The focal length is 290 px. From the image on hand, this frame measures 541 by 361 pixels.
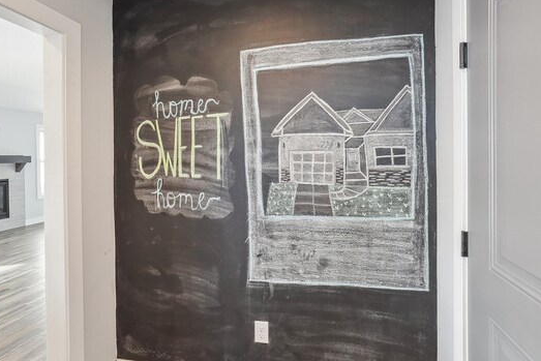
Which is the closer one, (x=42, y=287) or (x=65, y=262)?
(x=65, y=262)

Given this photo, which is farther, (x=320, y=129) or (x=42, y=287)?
(x=42, y=287)

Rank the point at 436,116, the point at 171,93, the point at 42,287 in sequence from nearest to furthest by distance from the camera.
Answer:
the point at 436,116 < the point at 171,93 < the point at 42,287

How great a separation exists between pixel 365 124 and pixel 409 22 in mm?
566

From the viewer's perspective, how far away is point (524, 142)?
0.83m

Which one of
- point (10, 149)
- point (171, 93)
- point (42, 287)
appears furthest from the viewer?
point (10, 149)

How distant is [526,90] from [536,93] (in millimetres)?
44

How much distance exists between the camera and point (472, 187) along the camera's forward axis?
114cm

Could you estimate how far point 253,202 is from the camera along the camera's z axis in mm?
1679

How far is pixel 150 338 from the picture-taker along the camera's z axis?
6.12 ft

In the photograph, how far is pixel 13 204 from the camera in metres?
5.90

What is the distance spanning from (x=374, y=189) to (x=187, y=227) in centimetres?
111

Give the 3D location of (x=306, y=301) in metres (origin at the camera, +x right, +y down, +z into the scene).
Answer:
(0.20, 0.67, 1.66)

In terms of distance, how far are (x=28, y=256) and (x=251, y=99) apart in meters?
4.60

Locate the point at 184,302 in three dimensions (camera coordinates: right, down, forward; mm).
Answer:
(-524, 740, 1802)

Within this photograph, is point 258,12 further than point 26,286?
No

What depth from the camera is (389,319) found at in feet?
5.17

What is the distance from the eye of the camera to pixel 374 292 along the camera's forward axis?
1582 mm

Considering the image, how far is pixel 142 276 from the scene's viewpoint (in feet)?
6.07

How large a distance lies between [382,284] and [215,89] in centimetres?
143

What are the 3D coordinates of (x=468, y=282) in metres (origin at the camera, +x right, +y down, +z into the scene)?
(0.80, 0.41, 1.19)

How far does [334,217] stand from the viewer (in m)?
1.59

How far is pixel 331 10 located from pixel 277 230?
1.24m
